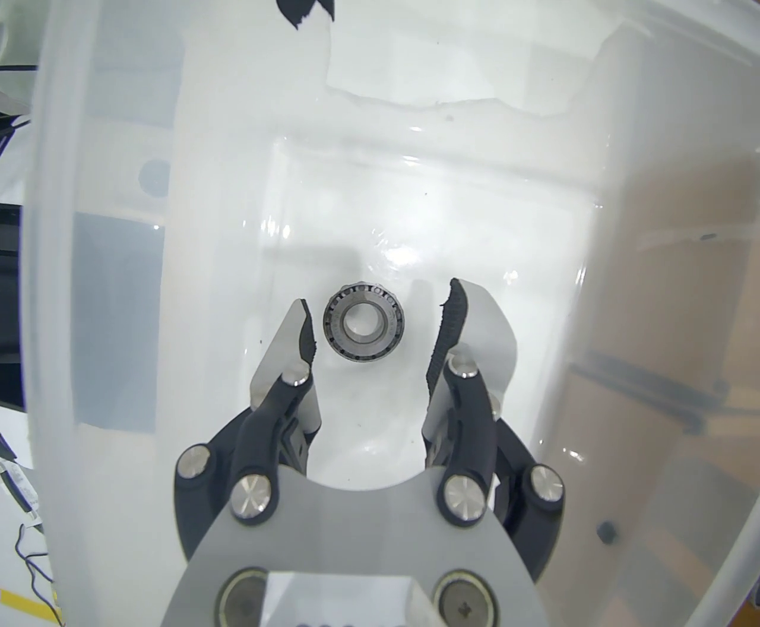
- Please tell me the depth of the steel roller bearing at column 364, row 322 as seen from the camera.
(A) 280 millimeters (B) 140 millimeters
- (B) 140 millimeters
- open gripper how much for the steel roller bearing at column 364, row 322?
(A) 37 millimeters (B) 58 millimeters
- (A) 37 millimeters
